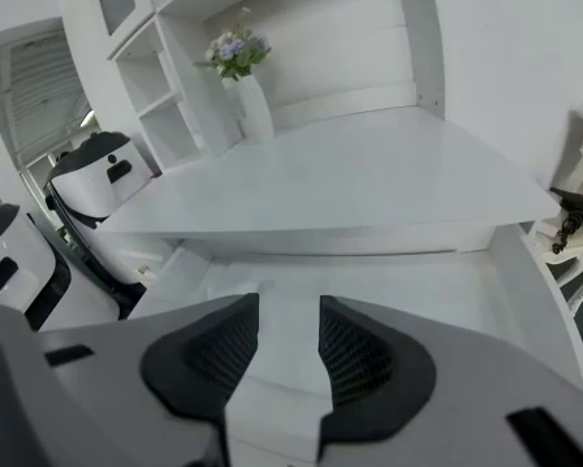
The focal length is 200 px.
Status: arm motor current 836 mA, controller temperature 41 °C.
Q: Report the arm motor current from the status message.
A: The arm motor current is 836 mA.
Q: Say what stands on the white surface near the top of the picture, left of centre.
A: It is a white vase holding a bunch of flowers.
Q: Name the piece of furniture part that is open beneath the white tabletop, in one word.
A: Drawer
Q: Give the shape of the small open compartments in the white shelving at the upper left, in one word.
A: Rectangular
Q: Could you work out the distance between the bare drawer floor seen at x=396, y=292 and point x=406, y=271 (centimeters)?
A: 3.9 centimetres
